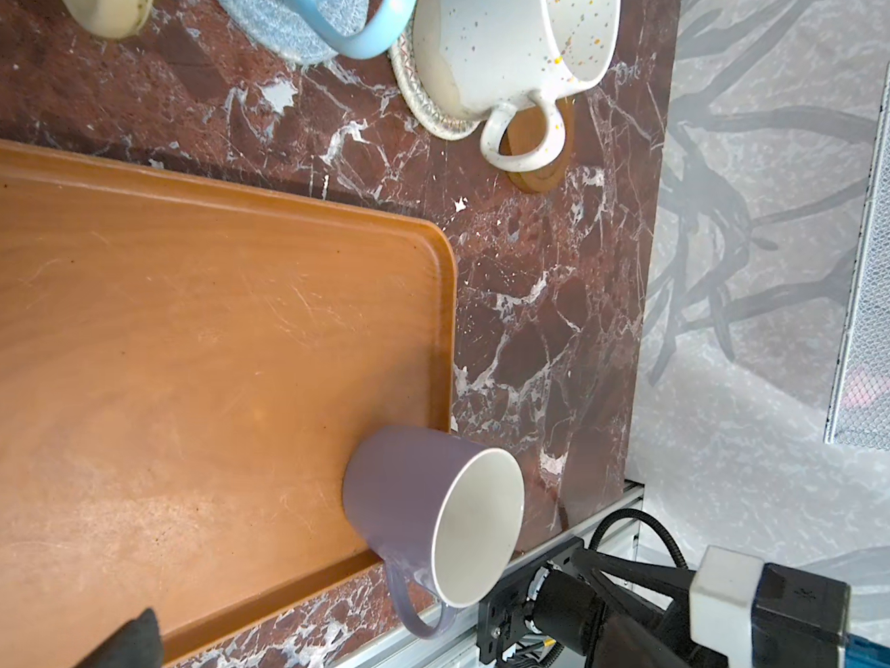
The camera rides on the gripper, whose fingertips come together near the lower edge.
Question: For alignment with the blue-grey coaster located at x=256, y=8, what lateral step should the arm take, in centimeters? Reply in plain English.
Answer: To be in line with the blue-grey coaster located at x=256, y=8, the fingertips should slide 6 centimeters left.

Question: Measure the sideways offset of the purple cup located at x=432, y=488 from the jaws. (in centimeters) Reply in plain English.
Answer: To line the gripper up with the purple cup located at x=432, y=488, it needs to move 3 centimeters right.

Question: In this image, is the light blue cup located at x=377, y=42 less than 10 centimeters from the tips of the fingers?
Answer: no

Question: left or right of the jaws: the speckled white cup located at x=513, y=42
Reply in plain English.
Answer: Aligning the TCP with the speckled white cup located at x=513, y=42 requires a shift to the right.

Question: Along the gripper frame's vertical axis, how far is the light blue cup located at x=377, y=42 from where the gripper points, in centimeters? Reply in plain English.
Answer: The up/down offset of the light blue cup located at x=377, y=42 from the tool axis, in the tool frame, is 12 centimeters up.

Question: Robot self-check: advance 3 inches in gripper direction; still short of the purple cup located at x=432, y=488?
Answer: yes

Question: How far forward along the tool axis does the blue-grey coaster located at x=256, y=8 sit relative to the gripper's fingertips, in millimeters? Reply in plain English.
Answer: Along the tool axis, the blue-grey coaster located at x=256, y=8 sits beyond the tool tip by 217 millimeters.

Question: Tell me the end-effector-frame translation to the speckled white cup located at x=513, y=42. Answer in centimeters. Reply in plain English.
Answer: The hand-frame displacement from the fingertips to the speckled white cup located at x=513, y=42 is 7 centimeters right, 13 centimeters up and 23 centimeters forward.

